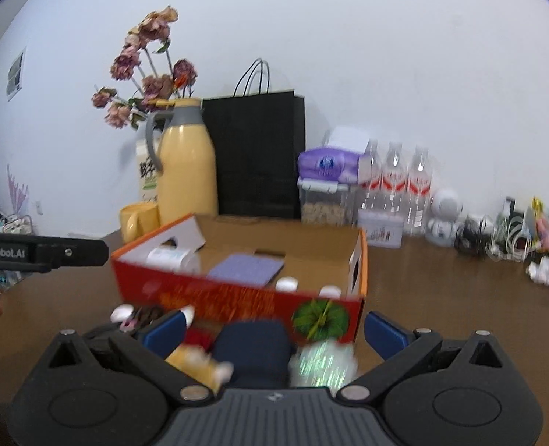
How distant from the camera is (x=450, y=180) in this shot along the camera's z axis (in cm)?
58.9

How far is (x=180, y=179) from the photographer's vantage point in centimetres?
54.2

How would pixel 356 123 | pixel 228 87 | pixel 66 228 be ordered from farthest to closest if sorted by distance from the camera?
pixel 66 228 → pixel 228 87 → pixel 356 123

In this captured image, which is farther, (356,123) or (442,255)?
(356,123)

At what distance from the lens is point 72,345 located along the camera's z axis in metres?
0.063

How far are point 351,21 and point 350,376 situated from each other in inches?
29.80

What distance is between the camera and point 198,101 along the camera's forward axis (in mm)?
543

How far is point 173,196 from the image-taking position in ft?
1.814

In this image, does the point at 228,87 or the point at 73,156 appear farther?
the point at 73,156

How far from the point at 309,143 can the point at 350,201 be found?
0.203m

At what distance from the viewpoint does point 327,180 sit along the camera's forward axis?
1.829ft

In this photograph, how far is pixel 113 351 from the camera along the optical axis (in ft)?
0.231

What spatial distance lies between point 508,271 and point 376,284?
0.341 metres

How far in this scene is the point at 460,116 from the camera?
1.754ft

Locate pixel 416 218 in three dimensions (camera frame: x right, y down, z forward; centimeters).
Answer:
(34.8, -1.6, 60.9)

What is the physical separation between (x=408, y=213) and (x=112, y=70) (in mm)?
867

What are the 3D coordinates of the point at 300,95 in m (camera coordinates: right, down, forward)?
(0.066, -0.333, 0.657)

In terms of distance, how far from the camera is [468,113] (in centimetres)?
52.5

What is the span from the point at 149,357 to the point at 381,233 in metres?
0.558

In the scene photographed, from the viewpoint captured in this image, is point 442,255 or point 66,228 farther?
point 66,228

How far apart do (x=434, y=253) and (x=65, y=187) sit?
152.3 cm

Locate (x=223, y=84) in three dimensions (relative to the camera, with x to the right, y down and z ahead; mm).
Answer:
(-145, -402, 708)

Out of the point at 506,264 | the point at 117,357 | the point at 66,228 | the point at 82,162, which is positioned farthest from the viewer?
the point at 66,228
